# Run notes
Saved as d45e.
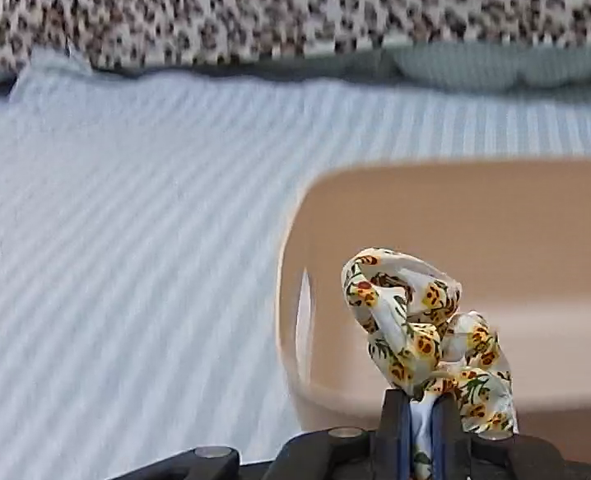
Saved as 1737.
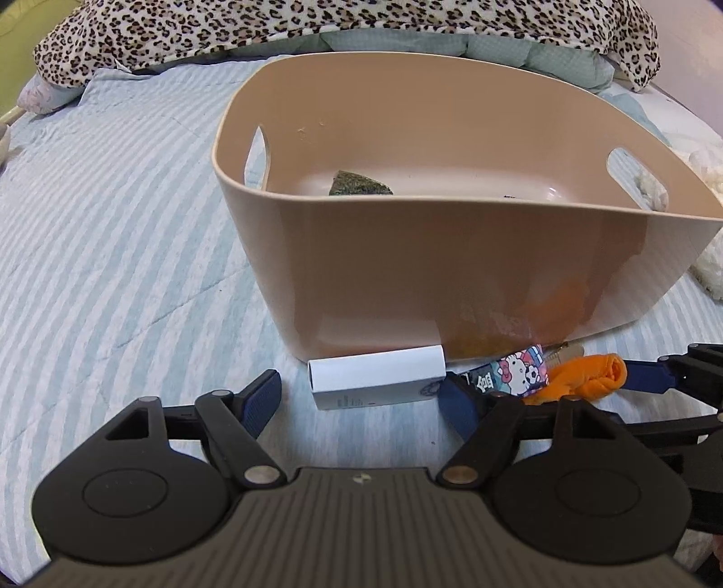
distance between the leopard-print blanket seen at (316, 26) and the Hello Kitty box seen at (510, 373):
63.8 cm
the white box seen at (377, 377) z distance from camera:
13.5 cm
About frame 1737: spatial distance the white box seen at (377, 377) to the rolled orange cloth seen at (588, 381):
11.4 cm
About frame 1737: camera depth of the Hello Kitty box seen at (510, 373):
14.3 cm
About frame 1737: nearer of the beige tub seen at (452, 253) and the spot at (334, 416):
The beige tub seen at (452, 253)
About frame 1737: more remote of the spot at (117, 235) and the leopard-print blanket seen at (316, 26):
The leopard-print blanket seen at (316, 26)
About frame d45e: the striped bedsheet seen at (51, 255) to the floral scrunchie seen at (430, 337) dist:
41.8 cm
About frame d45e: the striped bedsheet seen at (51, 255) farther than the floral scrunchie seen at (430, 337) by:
34.8 cm
